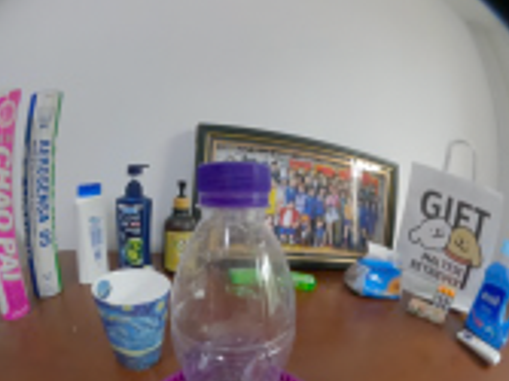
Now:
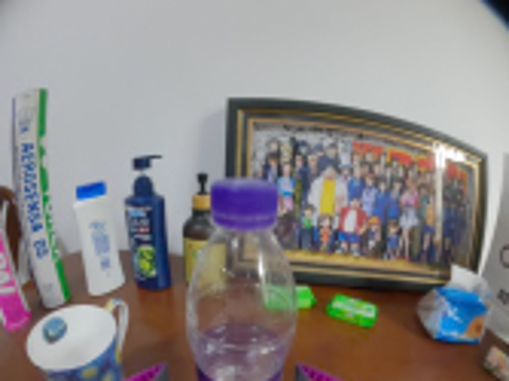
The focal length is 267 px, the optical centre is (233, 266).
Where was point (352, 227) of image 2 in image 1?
[288, 222]
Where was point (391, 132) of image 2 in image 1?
[318, 152]
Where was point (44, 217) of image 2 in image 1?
[50, 210]
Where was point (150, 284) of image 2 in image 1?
hidden
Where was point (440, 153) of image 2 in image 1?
[357, 166]
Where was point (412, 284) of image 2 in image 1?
[336, 264]
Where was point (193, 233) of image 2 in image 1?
[174, 227]
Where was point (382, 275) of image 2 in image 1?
[313, 258]
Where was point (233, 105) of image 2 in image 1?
[202, 128]
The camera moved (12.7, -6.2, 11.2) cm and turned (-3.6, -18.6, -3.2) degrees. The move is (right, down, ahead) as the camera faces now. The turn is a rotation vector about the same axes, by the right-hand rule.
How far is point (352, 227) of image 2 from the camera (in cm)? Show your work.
In image 1: (288, 222)
Lens distortion: too large to triangulate
Estimated depth ≈ 46.6 cm
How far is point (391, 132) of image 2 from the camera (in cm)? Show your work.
In image 1: (318, 152)
Lens distortion: too large to triangulate
Estimated depth ≈ 39.5 cm
